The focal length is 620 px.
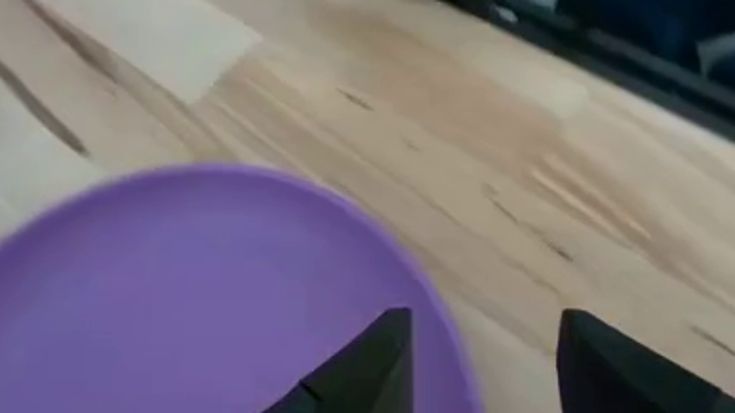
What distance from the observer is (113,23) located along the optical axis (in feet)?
1.014

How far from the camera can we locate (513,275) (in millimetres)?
206

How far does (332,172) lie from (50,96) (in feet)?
0.482

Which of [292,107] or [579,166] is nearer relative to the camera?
[579,166]

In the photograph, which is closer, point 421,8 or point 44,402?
point 44,402

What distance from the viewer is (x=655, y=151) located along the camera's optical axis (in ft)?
0.707

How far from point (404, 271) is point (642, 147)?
0.099 meters

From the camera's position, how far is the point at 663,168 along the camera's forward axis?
0.212 metres

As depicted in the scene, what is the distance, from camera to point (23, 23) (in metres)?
0.323

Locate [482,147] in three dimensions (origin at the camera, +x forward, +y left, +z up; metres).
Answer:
(0.231, -0.044, 0.022)

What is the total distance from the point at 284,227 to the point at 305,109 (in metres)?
0.058

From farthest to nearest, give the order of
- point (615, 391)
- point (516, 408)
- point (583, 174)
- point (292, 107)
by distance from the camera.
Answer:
point (292, 107) → point (583, 174) → point (516, 408) → point (615, 391)

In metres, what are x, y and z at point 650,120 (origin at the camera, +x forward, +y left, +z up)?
(0.222, -0.105, 0.032)

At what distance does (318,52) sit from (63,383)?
0.535ft

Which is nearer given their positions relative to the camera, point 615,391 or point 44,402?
point 615,391

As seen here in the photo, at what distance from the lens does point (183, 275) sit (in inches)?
9.06

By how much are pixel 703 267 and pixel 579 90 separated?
0.081m

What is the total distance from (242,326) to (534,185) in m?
0.114

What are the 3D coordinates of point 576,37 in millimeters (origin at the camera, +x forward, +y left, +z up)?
(244, -84, 68)

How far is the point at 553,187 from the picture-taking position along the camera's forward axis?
217 millimetres

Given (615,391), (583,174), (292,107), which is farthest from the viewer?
(292,107)

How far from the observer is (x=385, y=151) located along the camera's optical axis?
24.0cm

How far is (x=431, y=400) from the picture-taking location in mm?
176
